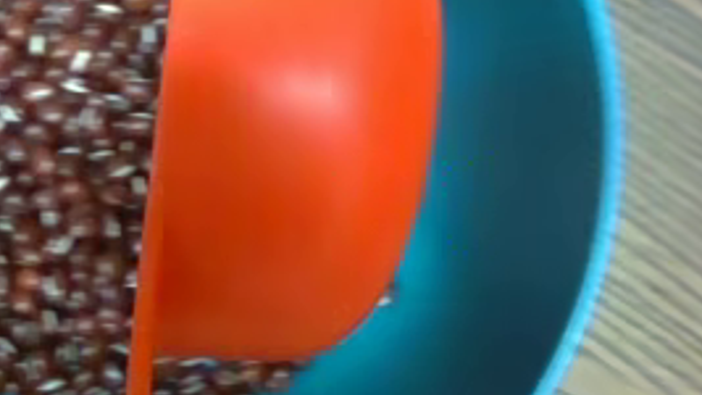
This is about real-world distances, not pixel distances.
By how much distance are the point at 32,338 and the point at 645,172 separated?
17.5cm

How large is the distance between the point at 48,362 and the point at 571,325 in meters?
0.106

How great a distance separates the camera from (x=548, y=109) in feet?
0.526

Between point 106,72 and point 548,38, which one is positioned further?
point 106,72

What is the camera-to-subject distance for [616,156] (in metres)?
0.147

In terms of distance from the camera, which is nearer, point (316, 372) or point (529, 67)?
point (529, 67)

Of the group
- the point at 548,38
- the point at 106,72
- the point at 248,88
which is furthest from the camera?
the point at 106,72

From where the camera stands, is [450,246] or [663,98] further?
[663,98]

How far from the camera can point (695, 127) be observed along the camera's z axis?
265 millimetres

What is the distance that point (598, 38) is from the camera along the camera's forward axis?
14.8 cm

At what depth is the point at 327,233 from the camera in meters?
0.105

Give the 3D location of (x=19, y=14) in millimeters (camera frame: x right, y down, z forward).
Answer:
(-72, -41, 179)

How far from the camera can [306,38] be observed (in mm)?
102

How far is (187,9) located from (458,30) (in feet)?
0.296

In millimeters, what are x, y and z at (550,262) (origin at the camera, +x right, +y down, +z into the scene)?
(32, 11, 155)

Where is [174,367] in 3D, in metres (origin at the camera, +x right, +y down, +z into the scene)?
(-0.040, 0.038, 0.188)

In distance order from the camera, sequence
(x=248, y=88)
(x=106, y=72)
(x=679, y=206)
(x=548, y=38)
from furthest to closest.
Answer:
(x=679, y=206) → (x=106, y=72) → (x=548, y=38) → (x=248, y=88)

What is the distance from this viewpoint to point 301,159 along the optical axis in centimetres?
10.2

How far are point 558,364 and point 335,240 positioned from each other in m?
0.054

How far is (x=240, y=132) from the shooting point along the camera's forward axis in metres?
0.100

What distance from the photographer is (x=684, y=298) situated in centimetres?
26.0

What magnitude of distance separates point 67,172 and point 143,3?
0.041m

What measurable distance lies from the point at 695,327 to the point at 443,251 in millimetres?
106
